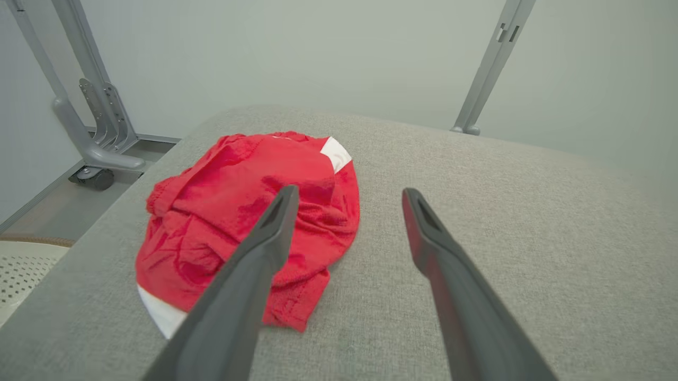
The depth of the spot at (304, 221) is 18.9 centimeters.
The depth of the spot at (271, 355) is 15.9 centimeters.
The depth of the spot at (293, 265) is 16.5 centimeters.
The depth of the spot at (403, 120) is 70.9 centimeters.
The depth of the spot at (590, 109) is 65.7 centimeters.
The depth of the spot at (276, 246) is 8.1 centimeters.
